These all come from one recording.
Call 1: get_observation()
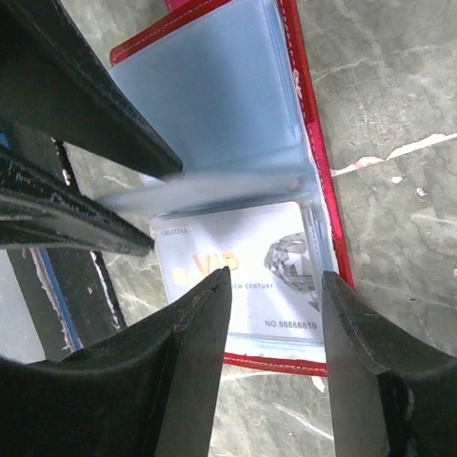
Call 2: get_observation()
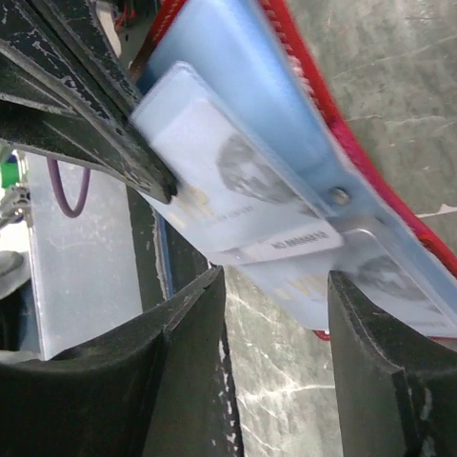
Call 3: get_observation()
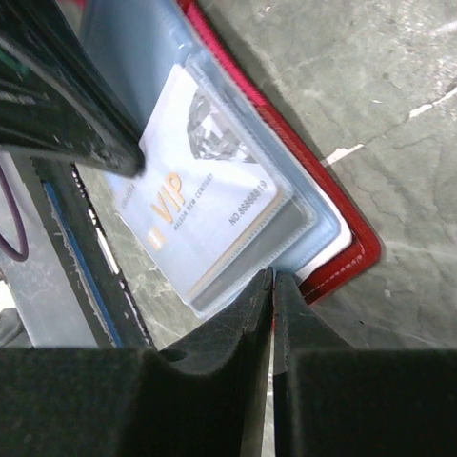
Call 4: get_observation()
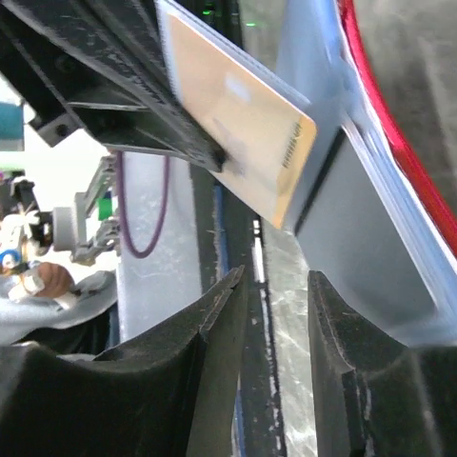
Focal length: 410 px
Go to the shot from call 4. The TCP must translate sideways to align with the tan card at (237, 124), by 1.3 cm to the left.
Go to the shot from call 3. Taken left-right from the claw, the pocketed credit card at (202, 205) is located 2.7 cm to the left.
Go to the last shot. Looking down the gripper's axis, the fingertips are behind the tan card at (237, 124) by 3.5 cm.
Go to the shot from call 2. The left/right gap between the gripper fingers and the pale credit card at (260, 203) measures 0.3 cm to the left.
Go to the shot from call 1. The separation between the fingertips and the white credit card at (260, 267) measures 1.9 cm.
